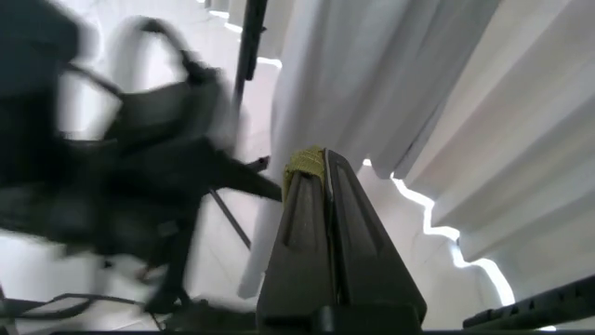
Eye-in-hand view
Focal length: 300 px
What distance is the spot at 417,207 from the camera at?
122.1 cm

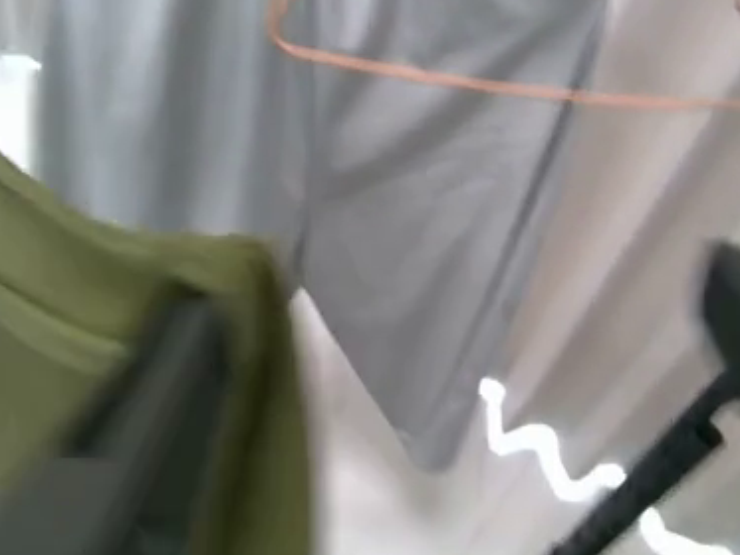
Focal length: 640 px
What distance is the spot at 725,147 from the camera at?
91.9 cm

